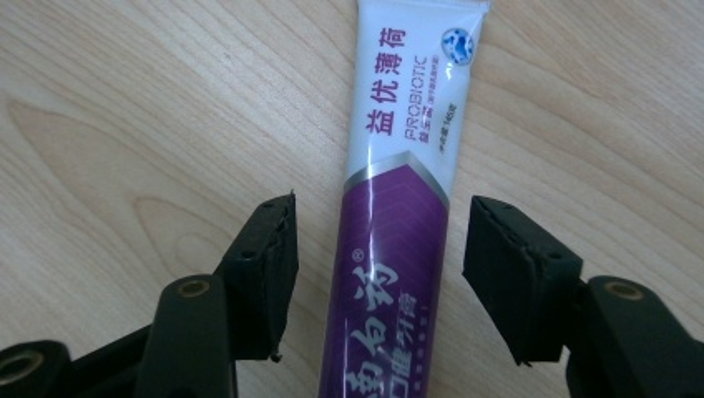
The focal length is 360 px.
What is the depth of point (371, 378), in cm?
9.8
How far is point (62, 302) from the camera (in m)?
0.120
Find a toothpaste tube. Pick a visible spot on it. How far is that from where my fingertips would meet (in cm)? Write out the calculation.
Where the fingertips would meet: pixel (379, 219), depth: about 11.2 cm
Toothpaste tube: pixel (419, 35), depth: about 11.6 cm
Ahead = object depth - fingertip depth = 11.6 - 11.2 = 0.4 cm
Right of the fingertips: about 1.3 cm
Down from the fingertips: about -5.9 cm
Straight-line distance = sqrt(ahead^2 + right^2 + down^2) = sqrt(0.4^2 + 1.3^2 + (-5.9)^2) = 6.1 cm
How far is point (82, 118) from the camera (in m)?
0.126
